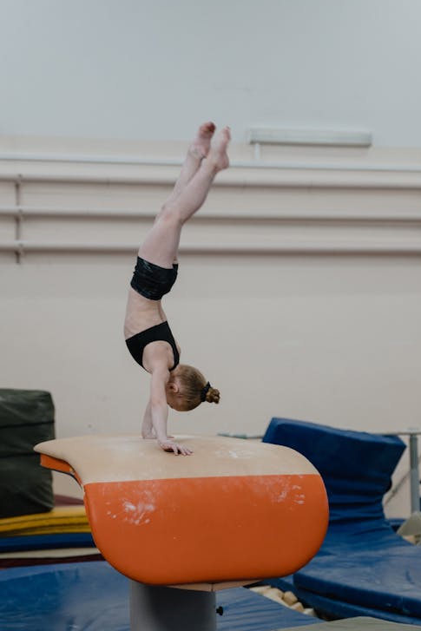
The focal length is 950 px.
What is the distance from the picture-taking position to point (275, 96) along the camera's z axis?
7437 millimetres

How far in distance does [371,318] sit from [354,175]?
112 centimetres

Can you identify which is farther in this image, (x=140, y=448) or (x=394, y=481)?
(x=394, y=481)

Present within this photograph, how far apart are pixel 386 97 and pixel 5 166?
3030 mm

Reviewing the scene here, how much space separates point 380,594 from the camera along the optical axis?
13.2ft

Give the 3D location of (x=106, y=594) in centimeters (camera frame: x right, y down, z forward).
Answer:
(-49, 132, 445)

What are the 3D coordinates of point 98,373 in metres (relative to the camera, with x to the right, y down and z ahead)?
(-0.82, 0.42, 6.94)

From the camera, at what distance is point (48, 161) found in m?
6.98

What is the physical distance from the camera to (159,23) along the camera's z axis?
7.25 metres

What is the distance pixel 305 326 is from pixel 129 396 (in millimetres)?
1465

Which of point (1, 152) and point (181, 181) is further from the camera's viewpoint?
point (1, 152)

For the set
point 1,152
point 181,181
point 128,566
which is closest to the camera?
point 128,566

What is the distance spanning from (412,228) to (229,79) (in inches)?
72.9

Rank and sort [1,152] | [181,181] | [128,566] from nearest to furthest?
[128,566] < [181,181] < [1,152]

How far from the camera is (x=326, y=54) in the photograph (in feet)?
24.8

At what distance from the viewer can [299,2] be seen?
7.53m

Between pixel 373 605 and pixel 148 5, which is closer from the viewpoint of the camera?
pixel 373 605

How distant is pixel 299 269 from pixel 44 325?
198cm

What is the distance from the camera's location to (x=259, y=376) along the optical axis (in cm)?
722

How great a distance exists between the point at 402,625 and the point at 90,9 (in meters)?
5.23

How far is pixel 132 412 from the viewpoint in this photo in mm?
6965

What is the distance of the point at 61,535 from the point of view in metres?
5.48

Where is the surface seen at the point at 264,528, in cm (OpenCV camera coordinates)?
(14, 57, 252)
